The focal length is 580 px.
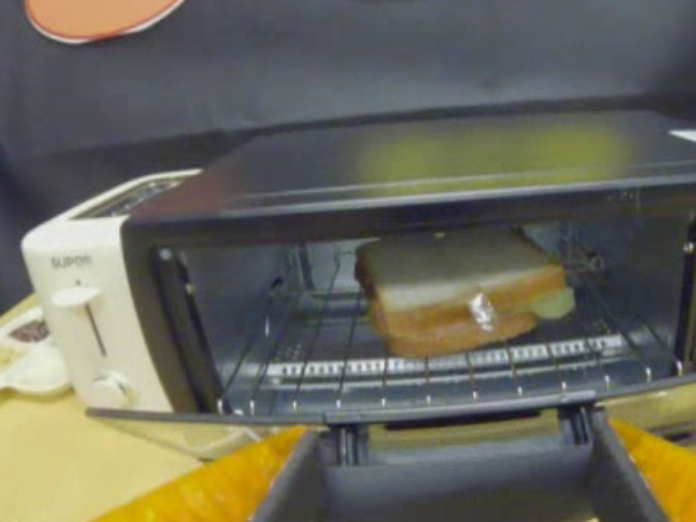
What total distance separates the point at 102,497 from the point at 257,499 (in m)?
0.25

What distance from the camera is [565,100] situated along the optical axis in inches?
25.08

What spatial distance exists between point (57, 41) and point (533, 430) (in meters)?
0.78

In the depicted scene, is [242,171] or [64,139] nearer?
[242,171]

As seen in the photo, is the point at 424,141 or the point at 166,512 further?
the point at 424,141

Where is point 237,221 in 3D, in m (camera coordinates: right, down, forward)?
(-0.045, -0.017, 0.231)

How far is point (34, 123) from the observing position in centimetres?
69.0

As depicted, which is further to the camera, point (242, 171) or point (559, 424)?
point (242, 171)

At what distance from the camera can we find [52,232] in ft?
1.17

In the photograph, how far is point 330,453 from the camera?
0.15 metres

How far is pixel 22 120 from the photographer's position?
69.0 centimetres

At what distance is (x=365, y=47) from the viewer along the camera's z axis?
2.121 feet

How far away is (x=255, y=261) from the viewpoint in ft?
1.26

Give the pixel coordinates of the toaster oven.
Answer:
[481,268]

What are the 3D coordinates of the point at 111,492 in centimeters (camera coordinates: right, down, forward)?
(-15.1, 16.1, 31.1)

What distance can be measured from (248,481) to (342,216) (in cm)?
12.8

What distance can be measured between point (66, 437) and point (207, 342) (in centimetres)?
18.8

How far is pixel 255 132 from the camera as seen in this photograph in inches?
26.51
